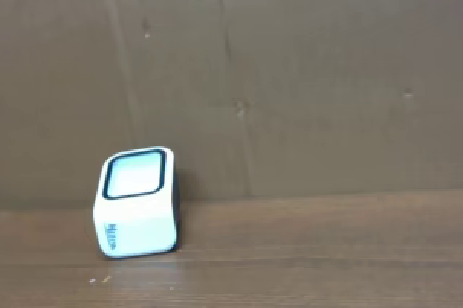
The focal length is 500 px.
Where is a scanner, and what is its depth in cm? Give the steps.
Position in the image: (136, 202)
Opposite edges: (94, 207), (177, 198)
Apparent size = sqrt((177 - 94)^2 + (207 - 198)^2) = 83 px
True size: about 9.4 cm
Distance = focal length * true size / apparent size = 500 * 9.4 / 83 = 56.6 cm
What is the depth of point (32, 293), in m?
0.525
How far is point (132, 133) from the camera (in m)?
0.667
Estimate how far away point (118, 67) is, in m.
0.629
